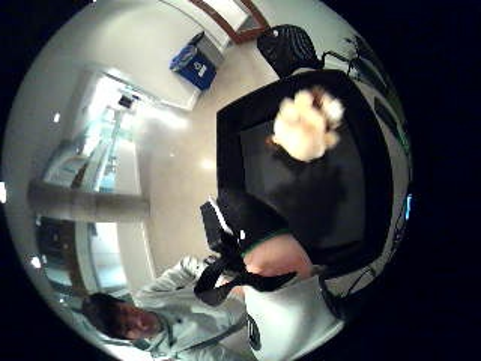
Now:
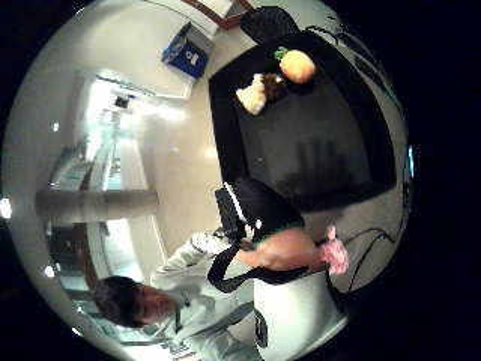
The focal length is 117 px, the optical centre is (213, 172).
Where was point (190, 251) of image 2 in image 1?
[180, 274]
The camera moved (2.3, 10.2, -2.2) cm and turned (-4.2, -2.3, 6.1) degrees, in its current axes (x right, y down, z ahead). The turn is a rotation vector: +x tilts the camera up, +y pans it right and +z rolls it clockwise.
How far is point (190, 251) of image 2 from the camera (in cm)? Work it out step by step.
Same point in image 1: (180, 274)
Lens distortion: too large to triangulate
Depth by eye ~ 51.7 cm
